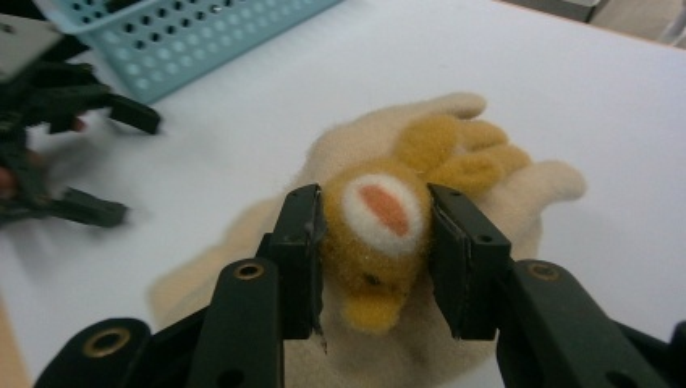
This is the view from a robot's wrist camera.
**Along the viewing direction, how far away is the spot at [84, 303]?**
about 0.22 metres

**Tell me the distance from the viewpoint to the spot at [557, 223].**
about 0.22 metres

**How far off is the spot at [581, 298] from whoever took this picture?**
about 0.06 metres

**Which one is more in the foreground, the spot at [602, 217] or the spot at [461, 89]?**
the spot at [602, 217]

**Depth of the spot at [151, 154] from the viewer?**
about 0.30 metres

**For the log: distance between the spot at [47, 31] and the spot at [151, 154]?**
about 0.11 metres

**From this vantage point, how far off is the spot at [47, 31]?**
about 0.26 metres

